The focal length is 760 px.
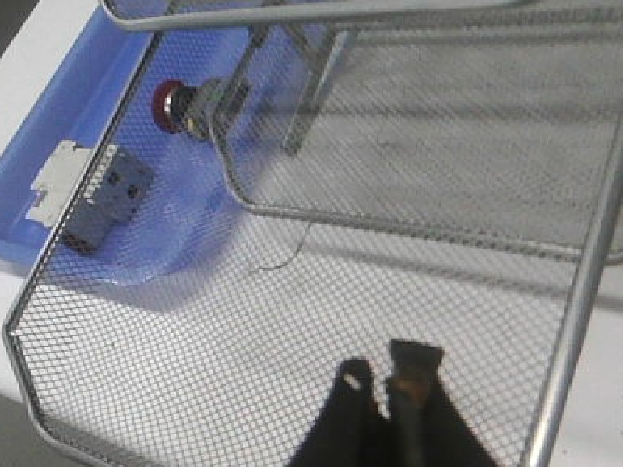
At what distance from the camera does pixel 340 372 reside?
0.106 metres

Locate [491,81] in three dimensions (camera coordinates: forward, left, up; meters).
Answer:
(0.420, -0.100, 0.085)

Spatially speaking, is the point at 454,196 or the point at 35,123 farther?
the point at 35,123

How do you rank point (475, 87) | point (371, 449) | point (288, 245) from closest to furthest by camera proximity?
point (371, 449) < point (475, 87) < point (288, 245)

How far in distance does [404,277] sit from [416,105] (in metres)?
0.111

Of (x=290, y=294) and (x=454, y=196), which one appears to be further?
(x=290, y=294)

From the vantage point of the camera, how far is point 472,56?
1.433ft

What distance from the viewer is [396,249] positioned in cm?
40.8

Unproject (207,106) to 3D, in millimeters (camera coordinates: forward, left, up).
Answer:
(488, 65, 80)

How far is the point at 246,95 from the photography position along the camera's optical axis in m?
0.484

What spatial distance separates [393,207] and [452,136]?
5.1cm

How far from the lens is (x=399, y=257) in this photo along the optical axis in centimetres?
40.4

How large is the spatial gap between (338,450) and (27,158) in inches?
23.67

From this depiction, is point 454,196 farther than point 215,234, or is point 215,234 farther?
point 215,234

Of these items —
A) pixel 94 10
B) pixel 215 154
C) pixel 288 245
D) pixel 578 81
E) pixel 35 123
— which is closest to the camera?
pixel 578 81

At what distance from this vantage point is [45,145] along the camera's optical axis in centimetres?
64.3

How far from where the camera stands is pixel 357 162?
0.451m

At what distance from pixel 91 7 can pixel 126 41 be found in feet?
0.367

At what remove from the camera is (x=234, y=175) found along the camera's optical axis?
47.9 centimetres

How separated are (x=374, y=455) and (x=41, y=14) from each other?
815mm

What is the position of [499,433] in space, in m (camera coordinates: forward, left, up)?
(0.325, -0.080, -0.085)

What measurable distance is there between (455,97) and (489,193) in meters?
0.072

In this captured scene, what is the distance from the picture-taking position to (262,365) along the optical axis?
1.375 ft
